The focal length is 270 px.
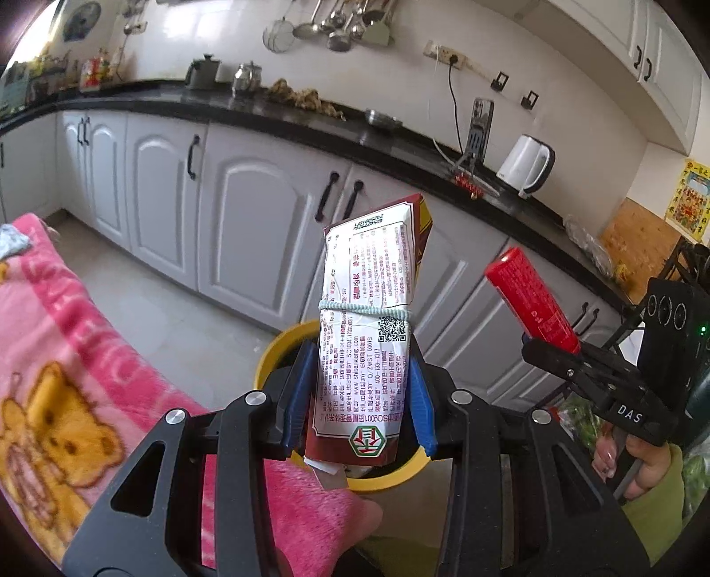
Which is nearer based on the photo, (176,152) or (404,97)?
(176,152)

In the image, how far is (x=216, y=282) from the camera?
826 mm

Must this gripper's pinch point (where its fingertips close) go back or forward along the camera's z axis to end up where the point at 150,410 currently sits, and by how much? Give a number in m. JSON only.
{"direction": "forward", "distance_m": 0.053}

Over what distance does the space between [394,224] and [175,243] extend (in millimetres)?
907

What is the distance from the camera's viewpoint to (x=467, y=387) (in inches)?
34.15

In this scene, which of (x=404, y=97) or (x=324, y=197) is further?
(x=404, y=97)

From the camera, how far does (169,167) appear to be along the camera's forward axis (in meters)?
0.616

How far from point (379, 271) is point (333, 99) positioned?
1090mm

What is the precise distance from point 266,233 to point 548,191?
113.2cm

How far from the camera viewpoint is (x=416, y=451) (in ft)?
1.037

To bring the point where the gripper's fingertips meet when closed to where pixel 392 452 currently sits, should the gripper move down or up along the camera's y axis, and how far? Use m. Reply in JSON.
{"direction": "down", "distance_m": 0.028}

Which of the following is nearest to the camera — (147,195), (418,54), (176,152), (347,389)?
(347,389)

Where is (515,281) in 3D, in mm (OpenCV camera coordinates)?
(104, -1, 155)

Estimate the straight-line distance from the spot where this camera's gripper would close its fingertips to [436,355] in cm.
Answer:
74.4

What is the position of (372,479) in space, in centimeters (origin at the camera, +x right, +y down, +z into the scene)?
(2.0, 22.8, 25.7)

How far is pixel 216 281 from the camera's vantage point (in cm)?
82.6

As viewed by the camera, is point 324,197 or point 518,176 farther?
point 518,176

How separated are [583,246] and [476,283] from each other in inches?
20.47

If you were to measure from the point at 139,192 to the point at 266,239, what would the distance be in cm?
54.4

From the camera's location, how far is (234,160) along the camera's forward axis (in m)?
0.579

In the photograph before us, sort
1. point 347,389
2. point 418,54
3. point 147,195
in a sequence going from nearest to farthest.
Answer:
1. point 347,389
2. point 147,195
3. point 418,54

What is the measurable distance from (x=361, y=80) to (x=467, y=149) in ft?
2.006

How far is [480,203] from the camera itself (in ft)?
1.661

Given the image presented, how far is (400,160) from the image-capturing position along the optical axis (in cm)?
49.7

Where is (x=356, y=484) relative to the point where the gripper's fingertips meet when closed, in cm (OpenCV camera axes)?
(0.1, 19.1, 11.5)

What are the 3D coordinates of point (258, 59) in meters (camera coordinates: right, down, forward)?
(-0.420, -0.972, 0.839)

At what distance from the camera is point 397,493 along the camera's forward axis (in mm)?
651
